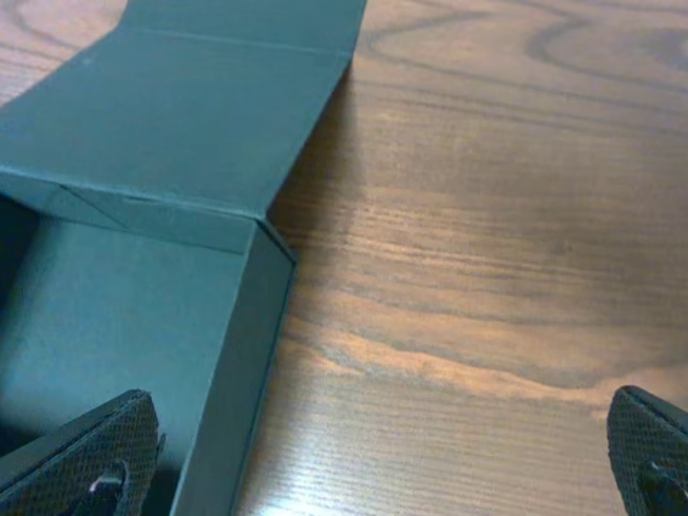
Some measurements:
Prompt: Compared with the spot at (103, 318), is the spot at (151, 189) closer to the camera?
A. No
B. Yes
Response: B.

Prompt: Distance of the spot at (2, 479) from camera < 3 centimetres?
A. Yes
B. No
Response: B.

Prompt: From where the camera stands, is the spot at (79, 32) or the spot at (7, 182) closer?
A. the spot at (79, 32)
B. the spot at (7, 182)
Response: B.

